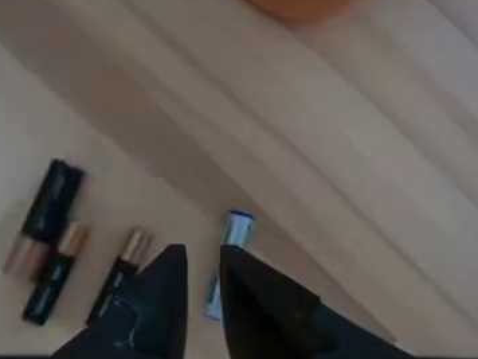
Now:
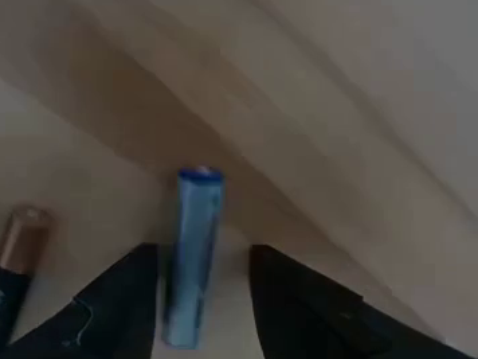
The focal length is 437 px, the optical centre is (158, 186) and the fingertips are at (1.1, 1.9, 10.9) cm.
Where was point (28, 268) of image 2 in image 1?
[138, 261]
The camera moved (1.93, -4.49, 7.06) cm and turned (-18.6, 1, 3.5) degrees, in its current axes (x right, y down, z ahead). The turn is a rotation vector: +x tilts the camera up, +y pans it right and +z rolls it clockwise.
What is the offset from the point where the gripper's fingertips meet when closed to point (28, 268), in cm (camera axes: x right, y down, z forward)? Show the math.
Same point in image 1: (138, 261)
Lens distortion: small
Corrected for the turn = (138, 261) rotated by (18.6, -1, -3.5) degrees = (131, 119)
Shift in y = 119 - 268 = -149 px
Pixels from centre = 119 - 186 = -67 px
Depth = (focal length × move down - pixels from centre × move ahead) / shift = (437 × (-4.49) - (-67) × 7.06) / (-149) = (-1962.13 - (-473.02)) / (-149) = -1489.11 / (-149) = 10.0 cm
Right of the camera = (x - centre x) × depth / focal length = (28 - 158) × 10.0 / 437 = -3.0 cm
Down from the camera = (y - centre y) × depth / focal length = (268 - 186) × 10.0 / 437 = 1.9 cm
From the fingertips = (right, down, depth) - fingertips = (-3.0, 1.9, 10.0) - (1.1, 1.9, 10.9) = (-4.1, 0.0, -0.9) cm
Is that point where the fingertips would close? maybe
